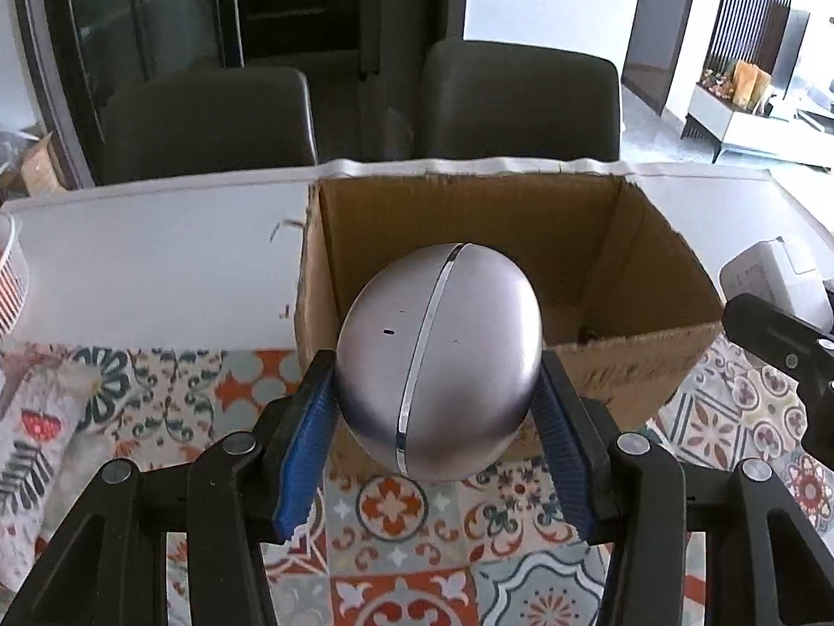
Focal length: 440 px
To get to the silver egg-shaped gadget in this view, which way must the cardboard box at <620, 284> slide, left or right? left
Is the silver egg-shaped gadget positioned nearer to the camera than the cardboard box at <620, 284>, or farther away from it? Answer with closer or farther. closer
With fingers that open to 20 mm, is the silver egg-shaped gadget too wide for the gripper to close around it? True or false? true
